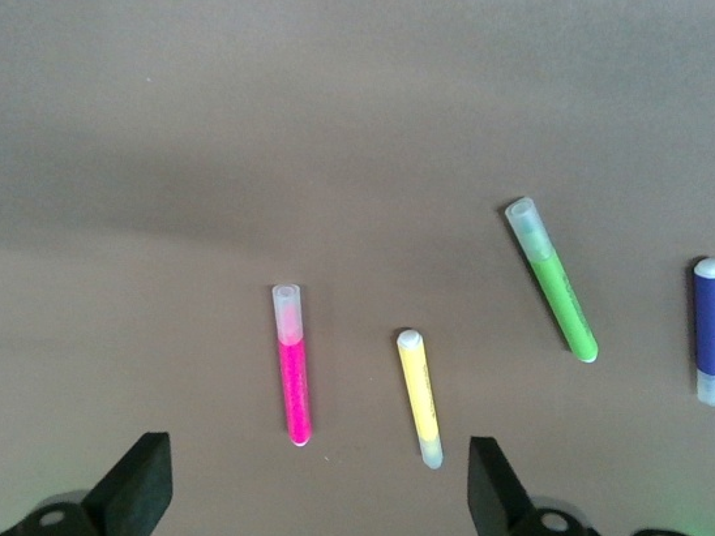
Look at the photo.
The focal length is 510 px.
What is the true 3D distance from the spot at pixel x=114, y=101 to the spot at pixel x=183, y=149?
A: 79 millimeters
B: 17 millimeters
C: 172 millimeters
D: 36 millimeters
D
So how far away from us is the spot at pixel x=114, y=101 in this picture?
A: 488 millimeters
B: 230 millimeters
B
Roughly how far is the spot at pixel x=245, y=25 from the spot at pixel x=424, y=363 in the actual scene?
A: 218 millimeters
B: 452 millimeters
A
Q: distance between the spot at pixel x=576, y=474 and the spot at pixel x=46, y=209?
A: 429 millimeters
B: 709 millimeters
A
